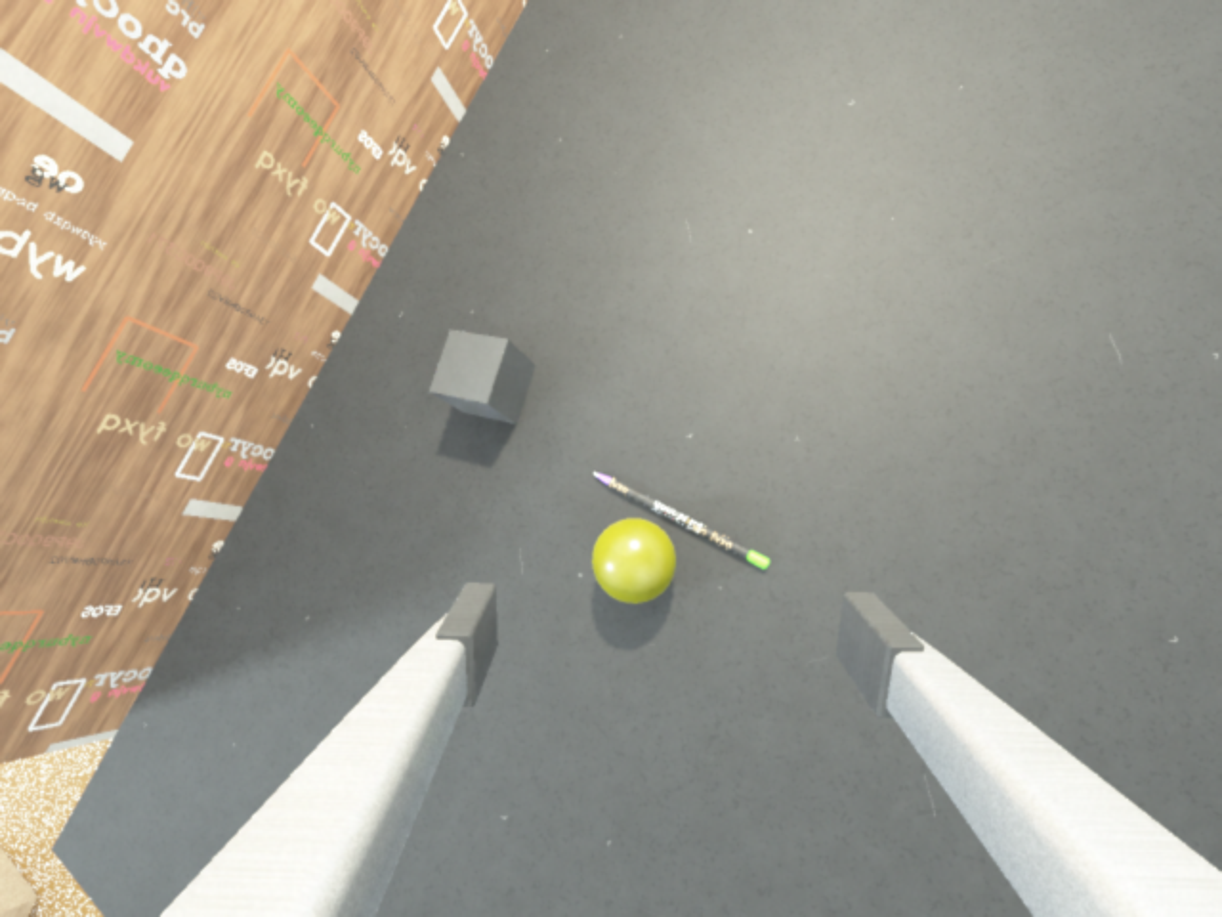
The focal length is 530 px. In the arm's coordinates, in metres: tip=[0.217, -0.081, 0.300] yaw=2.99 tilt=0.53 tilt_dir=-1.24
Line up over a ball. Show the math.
Ball: at (634, 560)
Spot straight below the gripper: (737, 595)
Gap right in the picture ~ -0.061 m
Gap up in the picture ~ 0.020 m
Picture right, in the arm's axes = (cos(yaw), sin(yaw)) = (cos(2.99), sin(2.99)) = (-0.989, 0.151)
Picture up, in the arm's axes = (-sin(yaw), cos(yaw)) = (-0.151, -0.989)
Move = gap right * picture right + gap up * picture up = -0.061 * (-0.989, 0.151) + 0.020 * (-0.151, -0.989) = (0.057, -0.029) m
Target = tip + move = (0.217, -0.081) + (0.057, -0.029) = (0.274, -0.110) m
Length of the move = sqrt(0.057**2 + (-0.029)**2) = 0.064 m
Already lined up (within 0.02 m)? 0.064 >= 0.02, so no
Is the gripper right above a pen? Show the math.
Pen: at (686, 522)
Spot straight below the gripper: (737, 595)
Gap right in the picture ~ -0.034 m
Gap up in the picture ~ 0.049 m
Picture right, in the arm's axes = (cos(yaw), sin(yaw)) = (cos(2.99), sin(2.99)) = (-0.989, 0.151)
Picture up, in the arm's axes = (-sin(yaw), cos(yaw)) = (-0.151, -0.989)
Move = gap right * picture right + gap up * picture up = -0.034 * (-0.989, 0.151) + 0.049 * (-0.151, -0.989) = (0.026, -0.054) m
Target = tip + move = (0.217, -0.081) + (0.026, -0.054) = (0.243, -0.135) m
Length of the move = sqrt(0.026**2 + (-0.054)**2) = 0.060 m
Lined up (within 0.02 m)? 0.060 >= 0.02, so no
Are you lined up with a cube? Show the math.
Cube: at (484, 375)
Spot straight below the gripper: (737, 595)
Gap right in the picture ~ -0.179 m
Gap up in the picture ~ 0.155 m
Picture right, in the arm's axes = (cos(yaw), sin(yaw)) = (cos(2.99), sin(2.99)) = (-0.989, 0.151)
Picture up, in the arm's axes = (-sin(yaw), cos(yaw)) = (-0.151, -0.989)
Move = gap right * picture right + gap up * picture up = -0.179 * (-0.989, 0.151) + 0.155 * (-0.151, -0.989) = (0.154, -0.180) m
Target = tip + move = (0.217, -0.081) + (0.154, -0.180) = (0.371, -0.261) m
Length of the move = sqrt(0.154**2 + (-0.180)**2) = 0.237 m
Lined up (within 0.02 m)? 0.237 >= 0.02, so no
